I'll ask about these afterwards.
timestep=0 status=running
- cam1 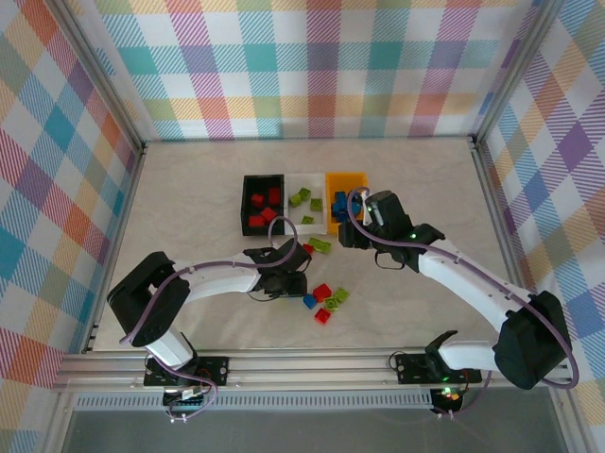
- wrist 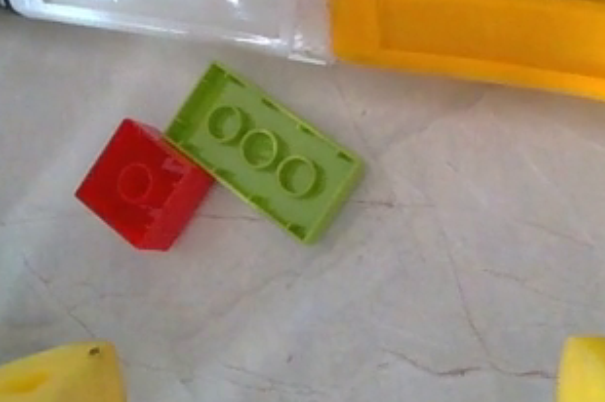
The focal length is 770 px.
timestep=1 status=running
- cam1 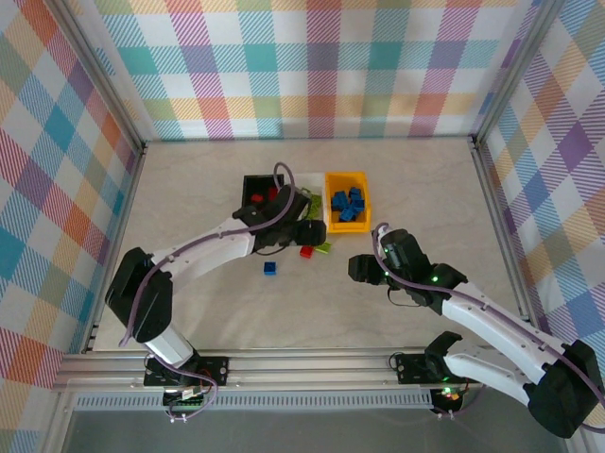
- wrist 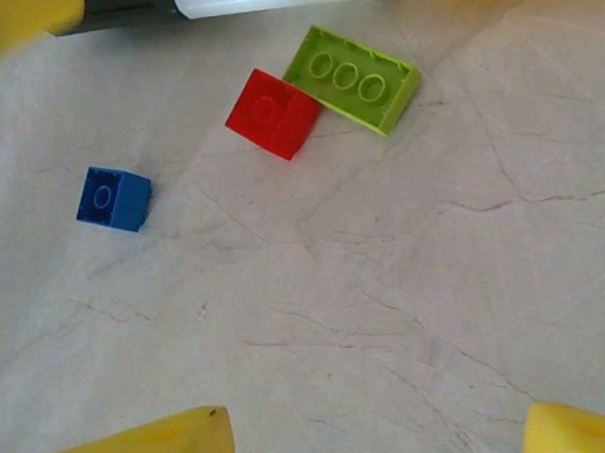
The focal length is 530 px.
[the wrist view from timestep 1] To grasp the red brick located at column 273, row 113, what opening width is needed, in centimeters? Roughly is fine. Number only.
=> 4
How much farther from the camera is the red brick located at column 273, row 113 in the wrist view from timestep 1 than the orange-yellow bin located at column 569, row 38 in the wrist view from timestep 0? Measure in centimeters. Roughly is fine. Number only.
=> 5
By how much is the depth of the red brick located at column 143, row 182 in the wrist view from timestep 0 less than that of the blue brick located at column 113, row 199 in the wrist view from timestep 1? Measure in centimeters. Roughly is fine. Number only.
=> 4
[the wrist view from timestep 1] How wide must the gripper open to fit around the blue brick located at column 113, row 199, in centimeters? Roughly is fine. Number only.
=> 4
